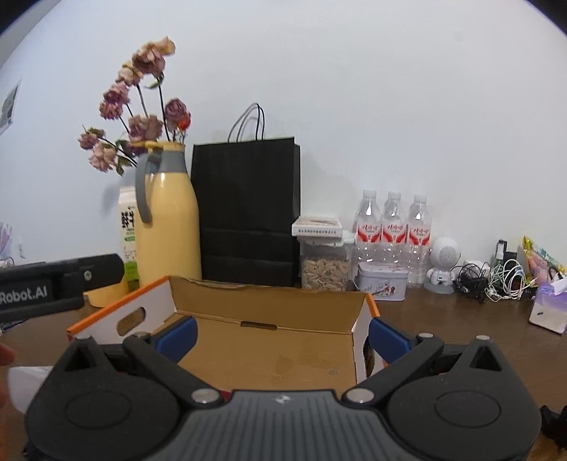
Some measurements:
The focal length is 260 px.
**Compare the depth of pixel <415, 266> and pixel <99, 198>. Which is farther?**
pixel <99, 198>

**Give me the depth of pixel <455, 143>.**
52.4 centimeters

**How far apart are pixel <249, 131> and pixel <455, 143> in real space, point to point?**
53.8 centimeters

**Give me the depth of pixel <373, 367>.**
23.6 centimeters

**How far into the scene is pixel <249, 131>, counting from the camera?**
61.8 centimeters

